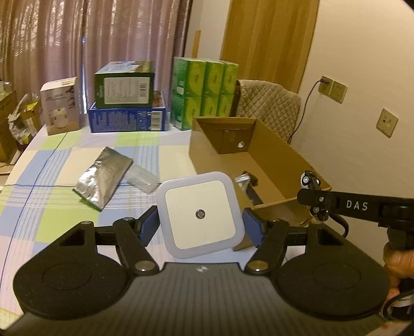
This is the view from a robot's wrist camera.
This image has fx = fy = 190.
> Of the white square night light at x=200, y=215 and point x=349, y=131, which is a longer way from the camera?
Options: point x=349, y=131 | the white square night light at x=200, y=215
point x=349, y=131
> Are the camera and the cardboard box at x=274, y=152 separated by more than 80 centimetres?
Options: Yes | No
No
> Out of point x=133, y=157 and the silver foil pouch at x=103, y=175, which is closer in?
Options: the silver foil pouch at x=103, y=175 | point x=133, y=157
the silver foil pouch at x=103, y=175
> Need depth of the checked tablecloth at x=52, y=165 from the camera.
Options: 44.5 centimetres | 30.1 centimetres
44.5 centimetres
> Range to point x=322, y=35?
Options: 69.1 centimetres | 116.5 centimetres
69.1 centimetres
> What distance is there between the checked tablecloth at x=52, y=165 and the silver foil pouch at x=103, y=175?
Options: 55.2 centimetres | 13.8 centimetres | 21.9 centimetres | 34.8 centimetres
21.9 centimetres
